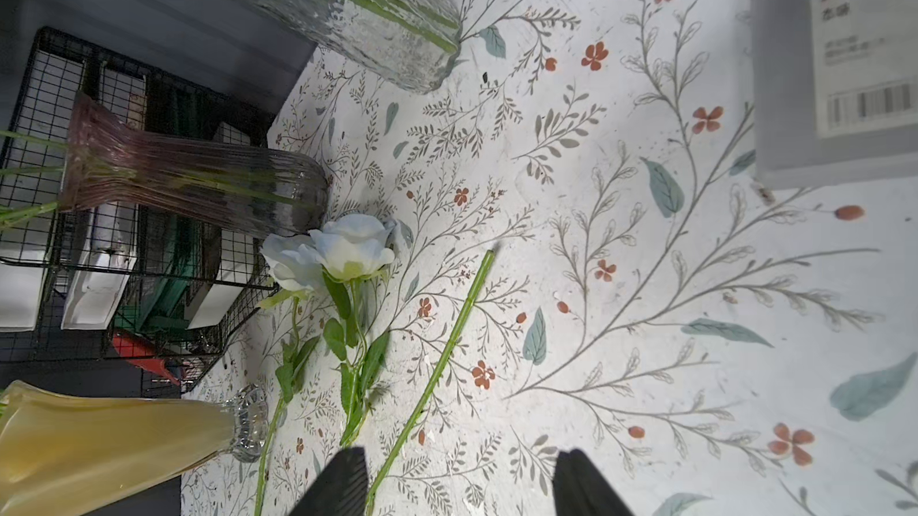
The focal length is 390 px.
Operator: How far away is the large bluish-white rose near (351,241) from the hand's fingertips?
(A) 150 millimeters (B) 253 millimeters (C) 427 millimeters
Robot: B
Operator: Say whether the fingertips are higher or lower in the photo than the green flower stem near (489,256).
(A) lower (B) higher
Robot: A
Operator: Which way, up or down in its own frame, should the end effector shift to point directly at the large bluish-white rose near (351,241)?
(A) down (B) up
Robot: A
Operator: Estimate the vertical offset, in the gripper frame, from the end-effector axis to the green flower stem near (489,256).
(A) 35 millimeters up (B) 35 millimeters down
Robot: B
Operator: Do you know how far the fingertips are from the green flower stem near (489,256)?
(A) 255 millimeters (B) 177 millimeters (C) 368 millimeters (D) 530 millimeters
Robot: B
